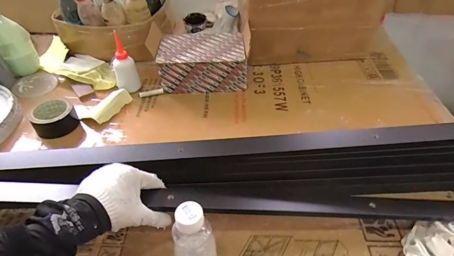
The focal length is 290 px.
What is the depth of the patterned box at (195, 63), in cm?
79.7
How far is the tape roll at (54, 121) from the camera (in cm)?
69.9
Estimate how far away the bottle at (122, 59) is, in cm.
75.4
